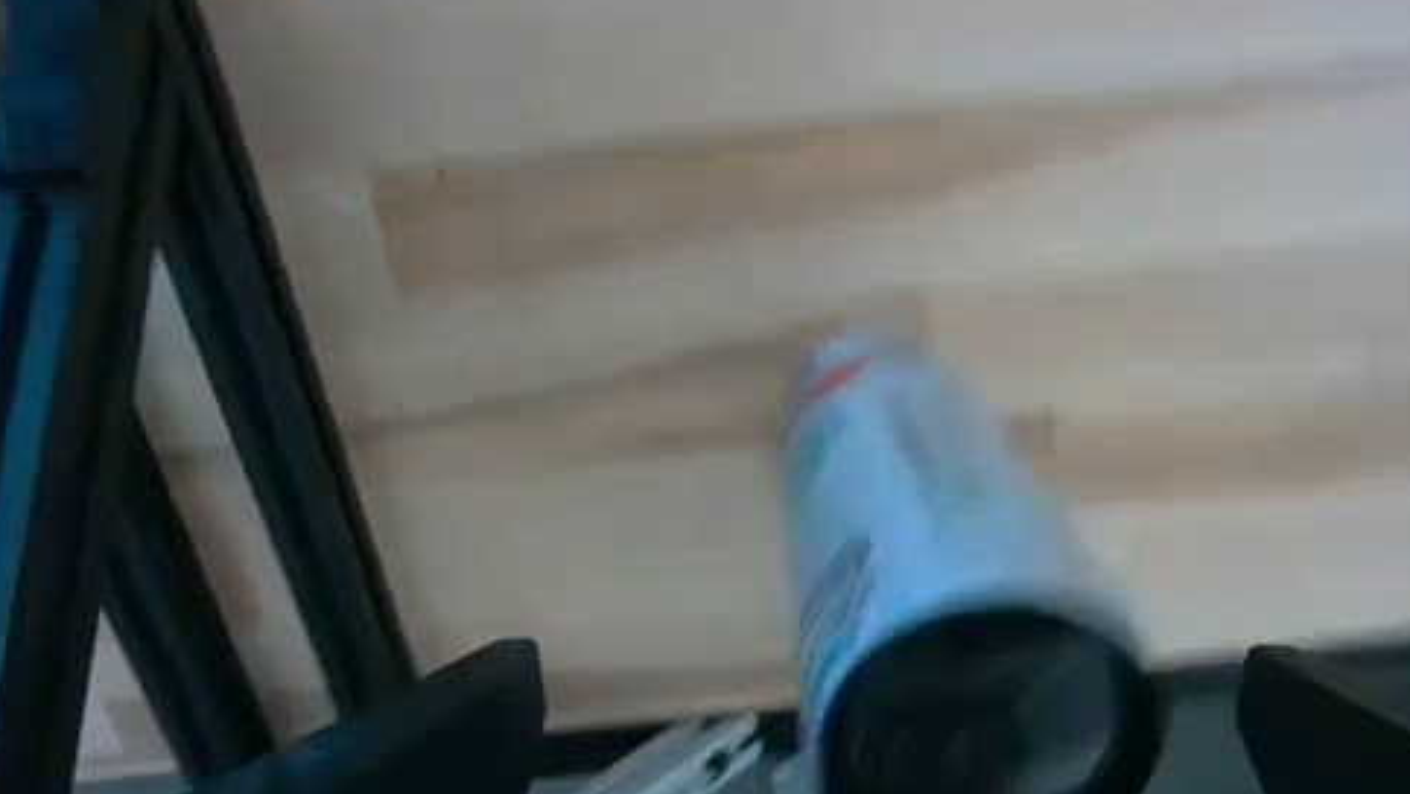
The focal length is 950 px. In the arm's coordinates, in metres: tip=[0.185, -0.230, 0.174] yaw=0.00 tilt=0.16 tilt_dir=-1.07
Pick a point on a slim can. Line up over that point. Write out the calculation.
Slim can: at (947, 626)
Going straight down, the gripper lands at: (794, 280)
Offset right in the image: about 0.015 m
Offset up in the image: about -0.017 m
Image right, in the arm's axes = (cos(yaw), sin(yaw)) = (cos(0.00), sin(0.00)) = (1.000, 0.000)
Image up, in the arm's axes = (-sin(yaw), cos(yaw)) = (0.000, 1.000)
Move = offset right * image right + offset up * image up = 0.015 * (1.000, 0.000) + (-0.017) * (0.000, 1.000) = (0.015, -0.017) m
New position = tip + move = (0.185, -0.230) + (0.015, -0.017) = (0.200, -0.247) m
Distance to move = sqrt(0.015^2 + (-0.017)^2) = 0.023 m
Lined up already (within 0.02 m)? 0.023 >= 0.02, so no
